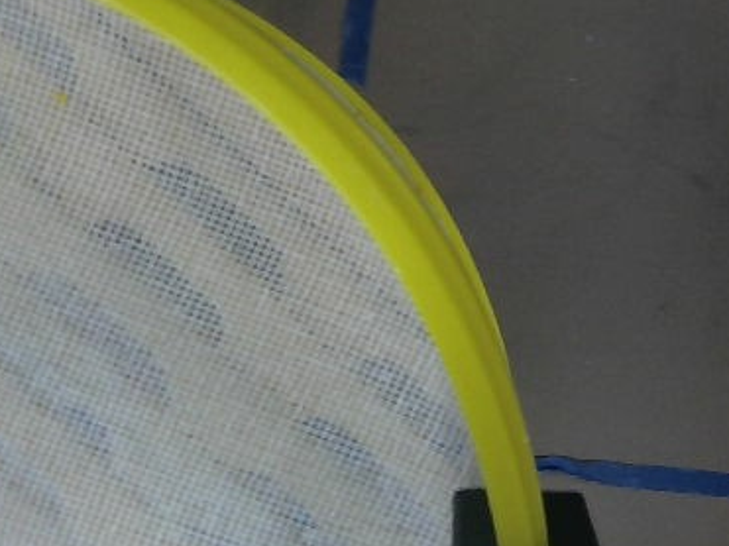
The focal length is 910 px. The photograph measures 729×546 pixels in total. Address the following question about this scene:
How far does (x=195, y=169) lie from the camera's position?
0.160 metres

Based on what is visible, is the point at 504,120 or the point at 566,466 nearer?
the point at 504,120

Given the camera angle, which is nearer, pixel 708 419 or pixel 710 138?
pixel 710 138

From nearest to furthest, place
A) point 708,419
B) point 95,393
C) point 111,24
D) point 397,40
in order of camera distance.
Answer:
point 111,24 → point 95,393 → point 397,40 → point 708,419

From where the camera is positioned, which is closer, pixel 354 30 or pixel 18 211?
pixel 18 211

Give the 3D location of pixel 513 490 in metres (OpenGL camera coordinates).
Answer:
(0.022, -0.032, -0.134)

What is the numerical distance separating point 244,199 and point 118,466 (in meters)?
0.058

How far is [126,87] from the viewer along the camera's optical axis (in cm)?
15.7

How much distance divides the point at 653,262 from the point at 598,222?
0.083ft

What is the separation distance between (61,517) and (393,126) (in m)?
0.184

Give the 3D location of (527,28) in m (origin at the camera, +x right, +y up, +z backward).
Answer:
(0.057, 0.086, -0.313)

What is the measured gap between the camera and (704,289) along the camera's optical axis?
0.328 meters

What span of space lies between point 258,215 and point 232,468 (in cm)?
4.8

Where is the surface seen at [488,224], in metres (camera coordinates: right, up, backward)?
(0.045, 0.017, -0.327)

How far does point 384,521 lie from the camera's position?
169 millimetres

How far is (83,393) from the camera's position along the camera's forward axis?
0.176 meters

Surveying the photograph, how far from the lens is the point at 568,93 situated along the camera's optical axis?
12.47 inches

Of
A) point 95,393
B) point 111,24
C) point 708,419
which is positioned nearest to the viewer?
point 111,24

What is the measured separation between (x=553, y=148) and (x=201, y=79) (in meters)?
0.192

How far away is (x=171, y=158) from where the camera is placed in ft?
0.526

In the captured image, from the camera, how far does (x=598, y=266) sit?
32.8 centimetres

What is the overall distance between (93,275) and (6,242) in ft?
0.054

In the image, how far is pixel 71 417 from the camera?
17.8 cm
